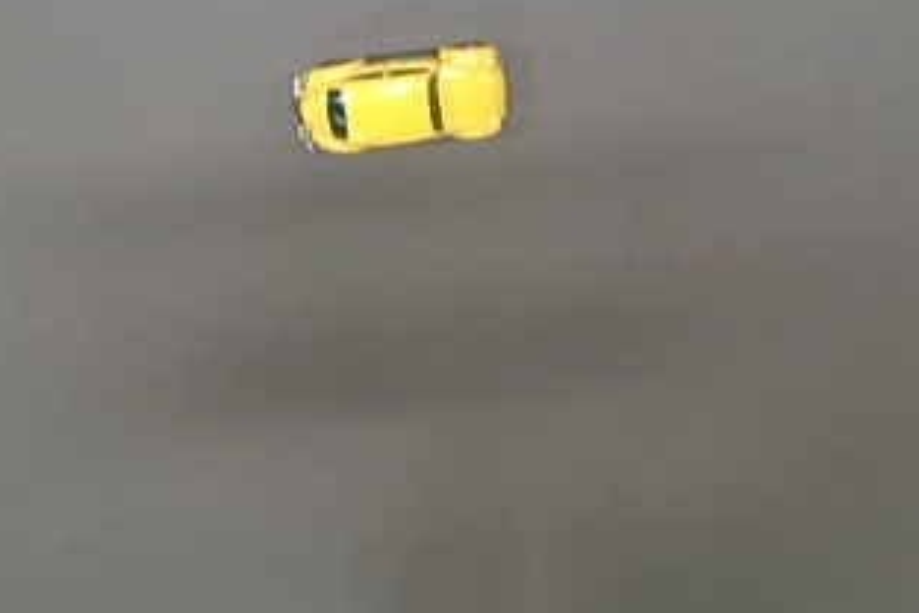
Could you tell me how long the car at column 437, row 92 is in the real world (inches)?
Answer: Roughly 4.3 inches at its longest.
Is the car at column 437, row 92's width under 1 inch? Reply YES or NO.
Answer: NO
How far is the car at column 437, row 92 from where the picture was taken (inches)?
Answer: I'd say 22.6 inches.
